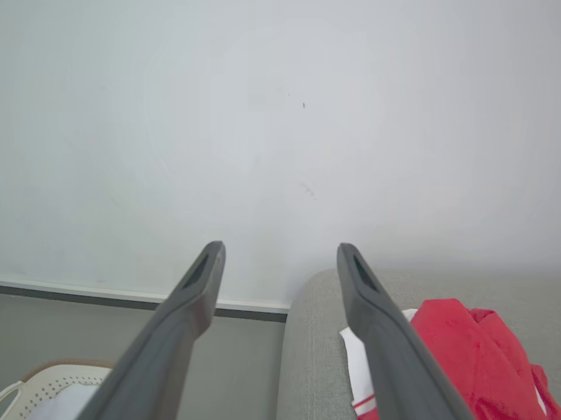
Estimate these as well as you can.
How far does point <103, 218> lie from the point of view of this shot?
0.671m

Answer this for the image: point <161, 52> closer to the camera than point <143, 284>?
yes

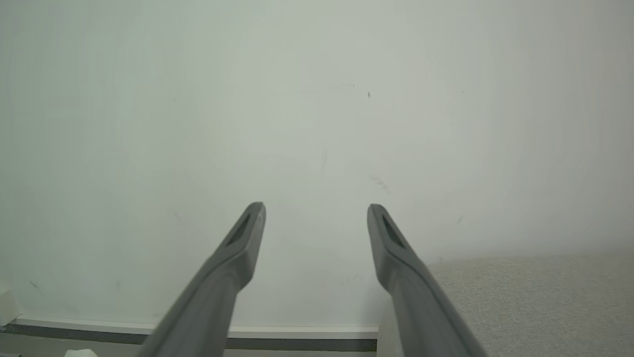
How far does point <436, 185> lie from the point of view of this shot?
0.497m

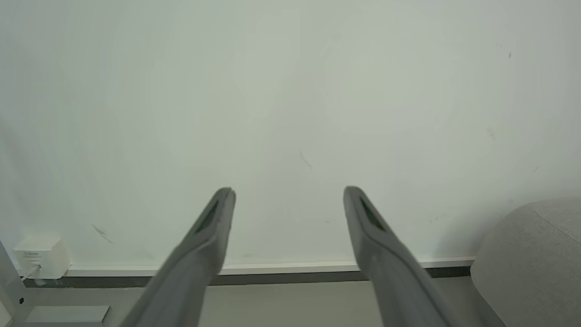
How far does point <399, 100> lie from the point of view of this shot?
0.562m

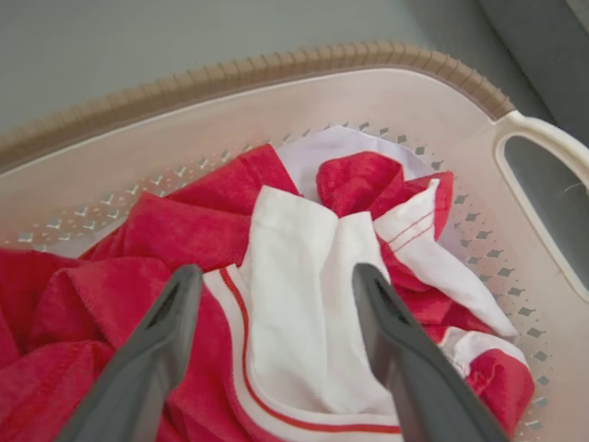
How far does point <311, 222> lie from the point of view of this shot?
0.161m

